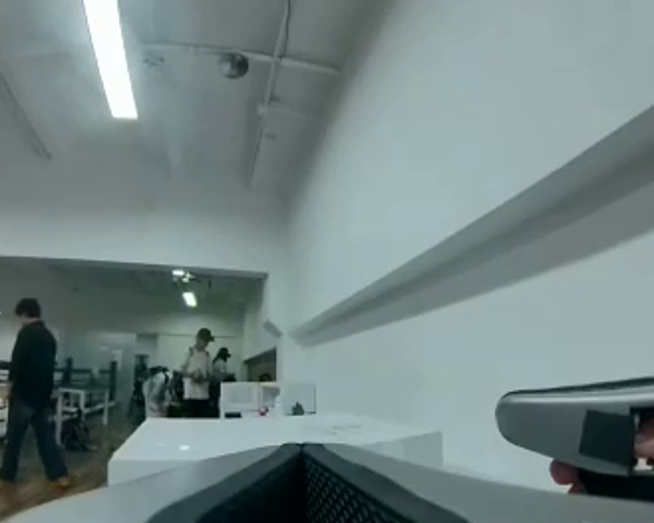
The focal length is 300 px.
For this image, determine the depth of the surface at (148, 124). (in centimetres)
236.6
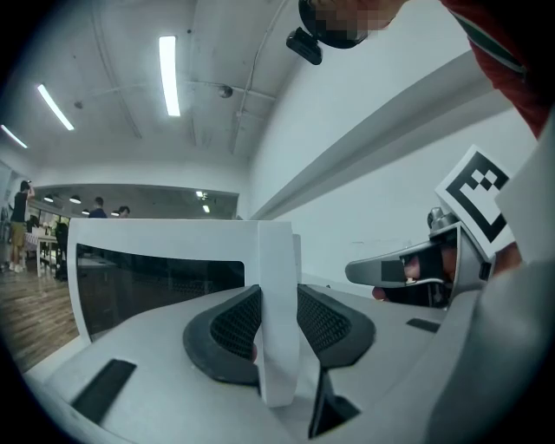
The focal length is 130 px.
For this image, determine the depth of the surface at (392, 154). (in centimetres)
44.5
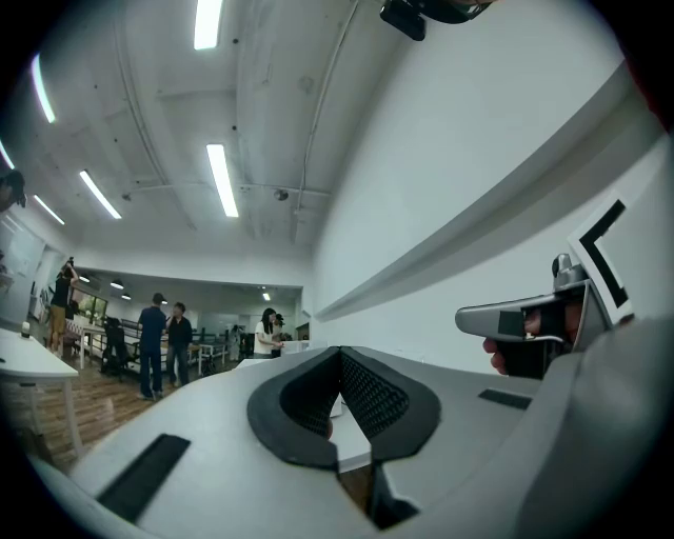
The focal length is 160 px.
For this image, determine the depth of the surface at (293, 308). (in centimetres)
486.0
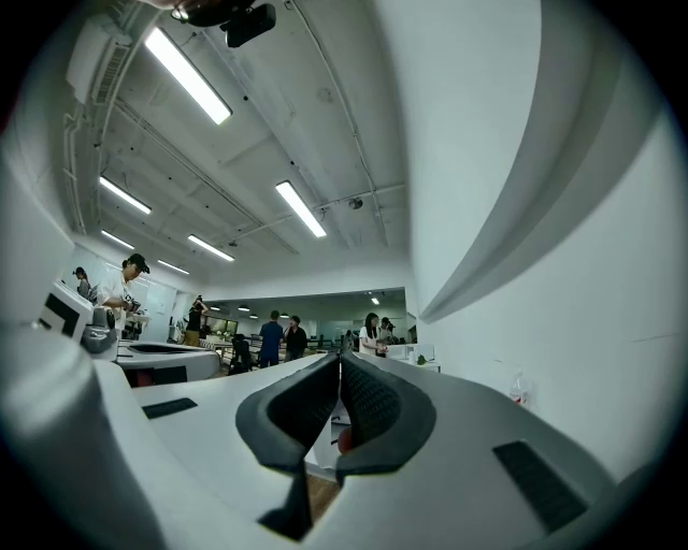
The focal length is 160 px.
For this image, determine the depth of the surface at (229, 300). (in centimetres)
451.5
